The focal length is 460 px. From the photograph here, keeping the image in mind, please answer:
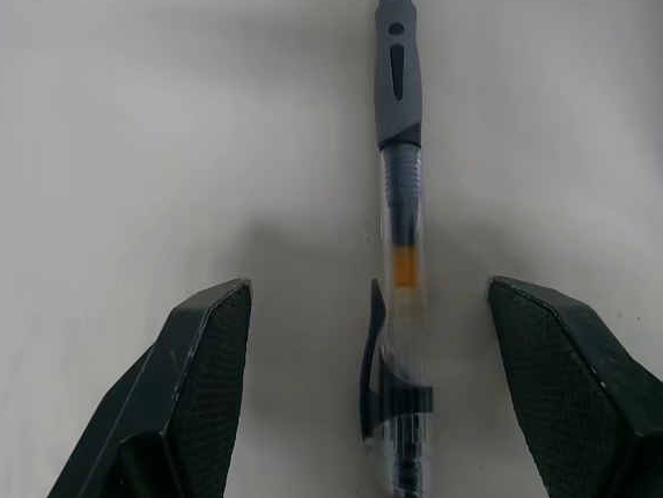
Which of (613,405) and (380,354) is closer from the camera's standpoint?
(613,405)

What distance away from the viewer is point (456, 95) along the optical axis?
122mm

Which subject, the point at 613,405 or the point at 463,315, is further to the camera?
the point at 463,315

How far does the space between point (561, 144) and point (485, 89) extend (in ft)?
0.08

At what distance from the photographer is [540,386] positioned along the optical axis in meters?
0.08

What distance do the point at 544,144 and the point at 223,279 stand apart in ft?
0.29

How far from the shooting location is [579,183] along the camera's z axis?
4.47 inches

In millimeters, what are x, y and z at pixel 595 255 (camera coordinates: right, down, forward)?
(63, 2, 109)

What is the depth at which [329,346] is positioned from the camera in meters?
0.11

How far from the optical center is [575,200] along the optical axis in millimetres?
112

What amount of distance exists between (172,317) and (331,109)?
0.07 metres

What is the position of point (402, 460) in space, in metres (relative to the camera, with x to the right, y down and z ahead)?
(0.015, 0.044, 0.095)

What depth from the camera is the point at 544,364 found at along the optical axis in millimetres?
77

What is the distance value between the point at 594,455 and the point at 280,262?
0.252ft

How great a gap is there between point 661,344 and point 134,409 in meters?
0.11

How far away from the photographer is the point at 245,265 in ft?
0.38

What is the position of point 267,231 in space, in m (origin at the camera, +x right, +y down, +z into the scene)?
(-0.016, -0.005, 0.118)

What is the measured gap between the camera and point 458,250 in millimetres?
113

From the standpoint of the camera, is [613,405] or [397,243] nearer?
[613,405]

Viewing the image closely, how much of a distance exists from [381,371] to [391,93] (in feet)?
0.22

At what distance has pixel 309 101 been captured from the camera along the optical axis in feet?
0.41
